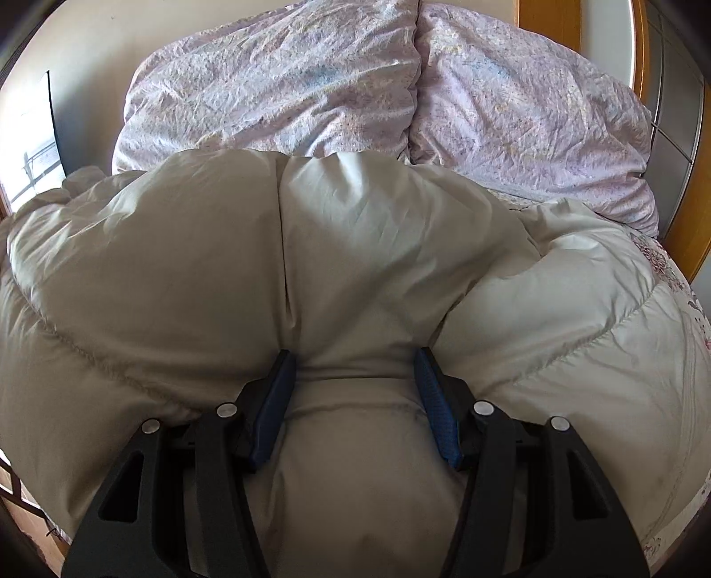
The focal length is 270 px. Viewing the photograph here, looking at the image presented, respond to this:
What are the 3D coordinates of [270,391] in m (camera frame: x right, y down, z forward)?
(-0.027, 0.033, 0.082)

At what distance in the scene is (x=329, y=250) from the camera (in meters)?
0.110

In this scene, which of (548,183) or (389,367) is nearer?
(389,367)

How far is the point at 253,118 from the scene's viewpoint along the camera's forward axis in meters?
0.332

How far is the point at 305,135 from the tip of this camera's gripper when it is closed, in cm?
33.4

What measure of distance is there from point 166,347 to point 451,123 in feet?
1.385

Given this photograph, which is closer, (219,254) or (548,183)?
(219,254)

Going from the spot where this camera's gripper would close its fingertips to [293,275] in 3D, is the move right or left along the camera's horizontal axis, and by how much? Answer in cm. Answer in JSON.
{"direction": "left", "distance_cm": 2.6}

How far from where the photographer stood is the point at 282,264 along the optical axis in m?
0.112

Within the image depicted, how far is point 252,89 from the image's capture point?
32.4 centimetres

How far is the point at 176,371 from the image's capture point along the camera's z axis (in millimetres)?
81

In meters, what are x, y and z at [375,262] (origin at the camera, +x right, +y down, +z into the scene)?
(0.008, -0.011, 0.108)

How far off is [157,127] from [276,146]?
0.874ft

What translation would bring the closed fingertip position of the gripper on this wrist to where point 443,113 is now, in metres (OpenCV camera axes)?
(0.132, -0.298, 0.203)

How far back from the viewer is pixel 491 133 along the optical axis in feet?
1.032

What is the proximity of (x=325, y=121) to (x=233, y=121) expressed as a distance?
0.516ft

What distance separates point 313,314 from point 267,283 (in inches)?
0.89

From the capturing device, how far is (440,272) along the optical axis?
11.2 centimetres

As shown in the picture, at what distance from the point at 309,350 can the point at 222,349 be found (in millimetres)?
35

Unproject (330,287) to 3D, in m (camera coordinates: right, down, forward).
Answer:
(-0.009, -0.001, 0.107)

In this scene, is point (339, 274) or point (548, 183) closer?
point (339, 274)

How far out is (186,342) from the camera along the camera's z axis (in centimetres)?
8.6

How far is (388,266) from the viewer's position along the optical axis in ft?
0.356

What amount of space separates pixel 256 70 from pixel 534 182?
469 millimetres

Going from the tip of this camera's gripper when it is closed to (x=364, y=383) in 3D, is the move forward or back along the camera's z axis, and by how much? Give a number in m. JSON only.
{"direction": "back", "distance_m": 0.021}
